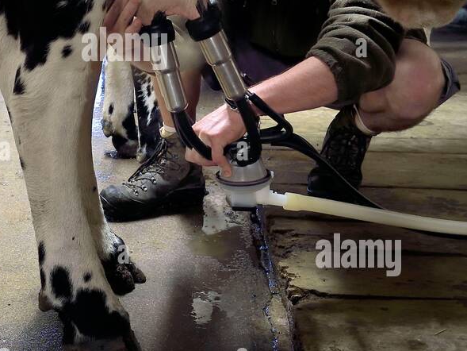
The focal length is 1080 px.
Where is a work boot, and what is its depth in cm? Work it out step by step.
Position in the image: (155, 184)
Edge pixels: (103, 212), (197, 165)
Size in the image = sqrt((197 - 103)^2 + (212 - 165)^2) = 105 px
Physical size ≈ 24.4 cm
Depth = focal length * physical size / size in the image = 1080 * 24.4 / 105 = 251.0 cm
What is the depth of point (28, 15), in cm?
184.4
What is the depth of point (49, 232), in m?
1.85
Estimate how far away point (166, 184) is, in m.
2.49
